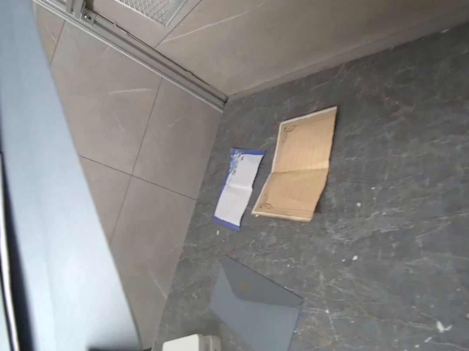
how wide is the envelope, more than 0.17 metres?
No.

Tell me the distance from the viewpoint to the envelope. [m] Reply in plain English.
From the viewpoint of this photo, the envelope is 0.502 metres away.

